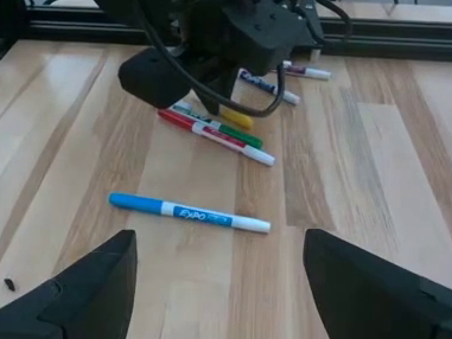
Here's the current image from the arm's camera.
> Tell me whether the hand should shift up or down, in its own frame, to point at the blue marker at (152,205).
It's down.
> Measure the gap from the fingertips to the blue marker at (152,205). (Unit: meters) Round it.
Around 0.22m, I'd say.
